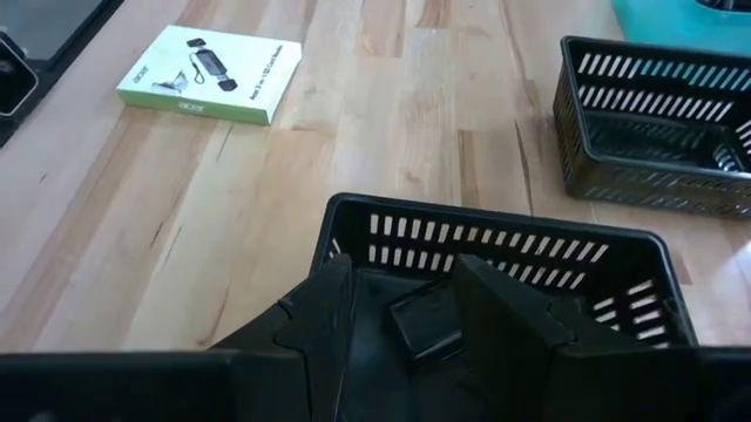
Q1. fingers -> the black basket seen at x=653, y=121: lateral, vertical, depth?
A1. right by 7.7 in, up by 0.7 in and forward by 7.6 in

